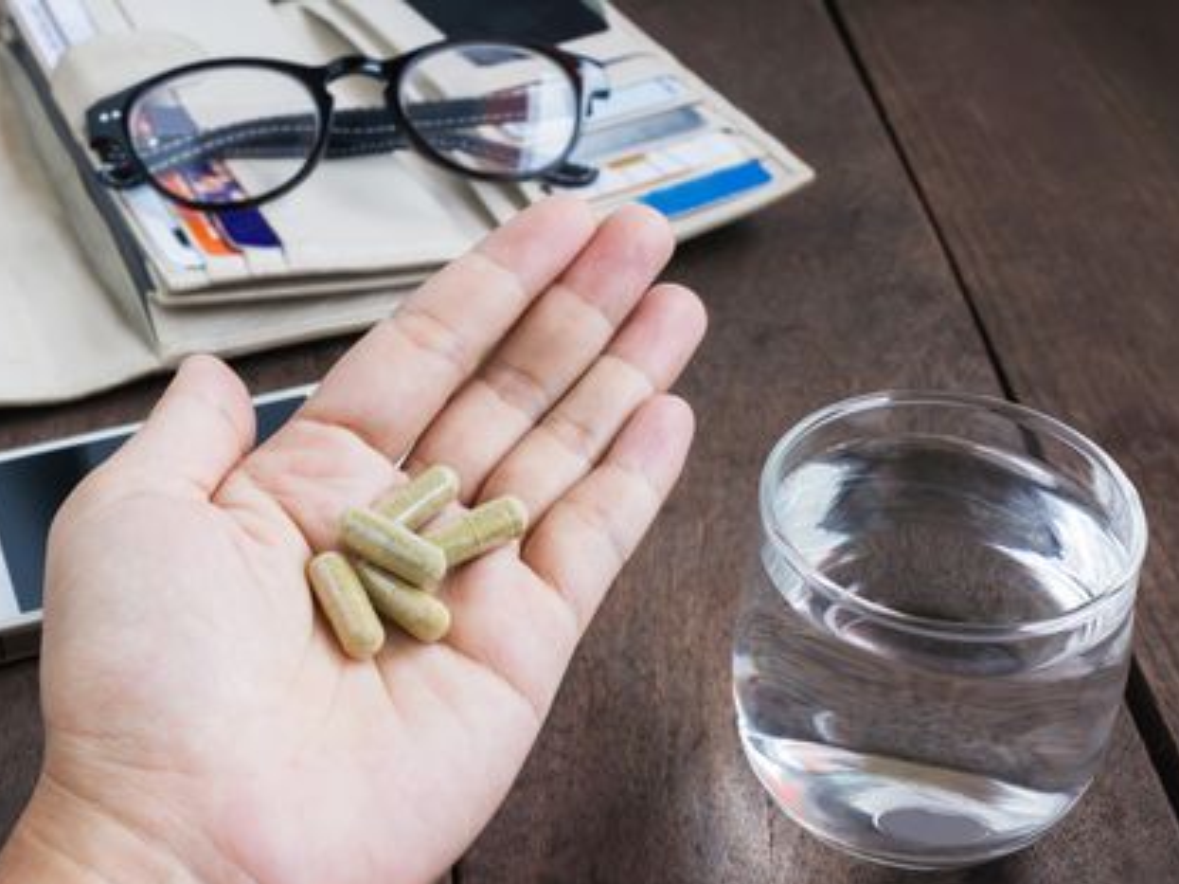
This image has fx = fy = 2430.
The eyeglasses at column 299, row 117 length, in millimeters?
141 mm
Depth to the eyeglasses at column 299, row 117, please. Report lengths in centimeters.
65.6 cm
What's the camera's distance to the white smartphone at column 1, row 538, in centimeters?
54.4 cm
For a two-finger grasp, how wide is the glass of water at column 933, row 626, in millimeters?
93 mm
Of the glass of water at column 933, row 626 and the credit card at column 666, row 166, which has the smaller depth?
the glass of water
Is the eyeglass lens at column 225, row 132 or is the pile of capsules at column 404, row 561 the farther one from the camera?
the eyeglass lens
